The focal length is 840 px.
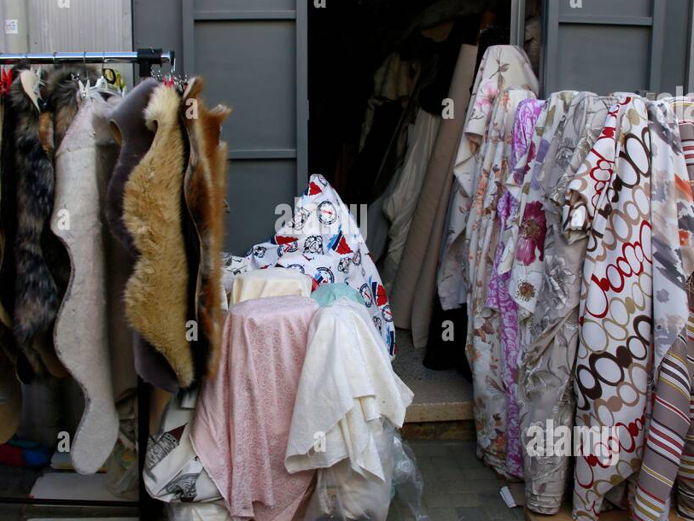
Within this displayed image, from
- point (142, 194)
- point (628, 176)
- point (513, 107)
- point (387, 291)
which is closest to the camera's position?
point (142, 194)

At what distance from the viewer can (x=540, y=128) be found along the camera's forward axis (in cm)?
413

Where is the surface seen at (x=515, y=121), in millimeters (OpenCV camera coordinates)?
(852, -704, 4298)

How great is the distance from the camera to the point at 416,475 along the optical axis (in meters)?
3.90

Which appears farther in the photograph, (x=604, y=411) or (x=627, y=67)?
(x=627, y=67)

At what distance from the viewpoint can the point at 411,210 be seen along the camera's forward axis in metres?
5.58

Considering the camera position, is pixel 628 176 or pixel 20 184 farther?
pixel 628 176

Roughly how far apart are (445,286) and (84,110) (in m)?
2.43

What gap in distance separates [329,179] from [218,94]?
2.35 meters

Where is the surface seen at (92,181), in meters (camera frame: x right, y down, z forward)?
(-0.92, -0.29, 3.03)

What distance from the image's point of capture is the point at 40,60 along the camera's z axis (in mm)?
3145

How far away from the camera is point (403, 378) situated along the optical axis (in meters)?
4.78

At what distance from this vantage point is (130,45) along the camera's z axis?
430 centimetres

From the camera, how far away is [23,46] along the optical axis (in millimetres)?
4305

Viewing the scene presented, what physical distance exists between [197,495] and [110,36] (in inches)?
92.9

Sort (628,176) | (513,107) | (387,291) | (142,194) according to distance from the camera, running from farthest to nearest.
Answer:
(387,291), (513,107), (628,176), (142,194)

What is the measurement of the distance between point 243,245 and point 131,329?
5.14 ft

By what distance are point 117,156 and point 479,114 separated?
7.31 ft

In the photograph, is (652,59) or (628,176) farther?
(652,59)

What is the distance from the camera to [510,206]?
4.17 metres

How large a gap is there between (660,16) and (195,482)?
3.51 metres

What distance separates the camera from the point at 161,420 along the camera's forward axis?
3454mm

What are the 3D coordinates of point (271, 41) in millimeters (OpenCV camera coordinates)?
(-403, -1159, 4447)
